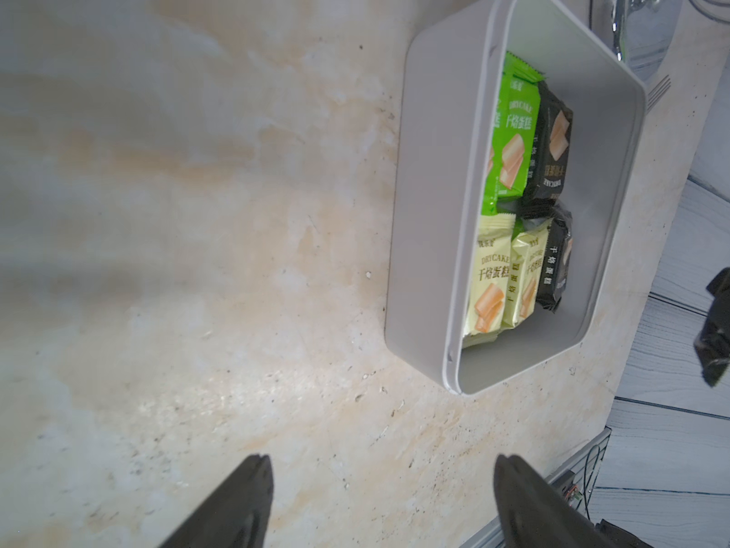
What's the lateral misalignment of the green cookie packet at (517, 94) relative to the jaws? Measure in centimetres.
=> Right 8.9 cm.
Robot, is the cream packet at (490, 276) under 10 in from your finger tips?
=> Yes.
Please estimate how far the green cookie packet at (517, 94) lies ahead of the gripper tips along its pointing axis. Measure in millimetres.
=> 151 mm.
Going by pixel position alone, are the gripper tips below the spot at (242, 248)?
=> Yes.
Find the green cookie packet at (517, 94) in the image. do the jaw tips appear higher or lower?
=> Lower.
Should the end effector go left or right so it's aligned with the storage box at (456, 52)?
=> Right.
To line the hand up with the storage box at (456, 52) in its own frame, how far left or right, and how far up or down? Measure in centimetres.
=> Right 3.8 cm, up 11.3 cm.
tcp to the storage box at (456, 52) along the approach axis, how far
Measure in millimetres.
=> 102 mm.
